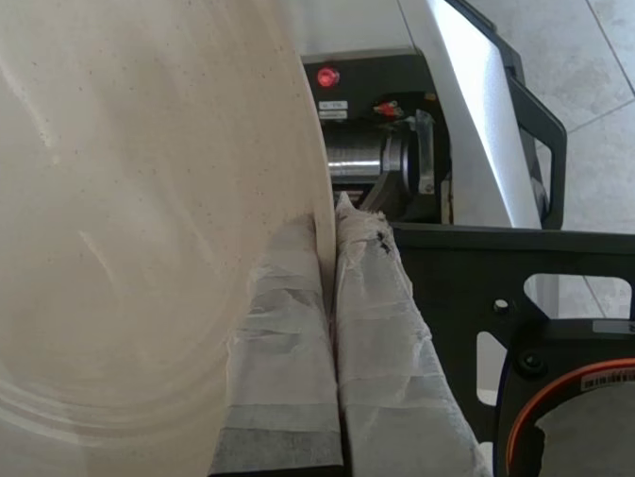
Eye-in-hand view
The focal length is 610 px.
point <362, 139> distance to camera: 89.8 cm
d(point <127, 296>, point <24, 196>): 4.6 cm
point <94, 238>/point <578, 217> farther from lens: point <578, 217>
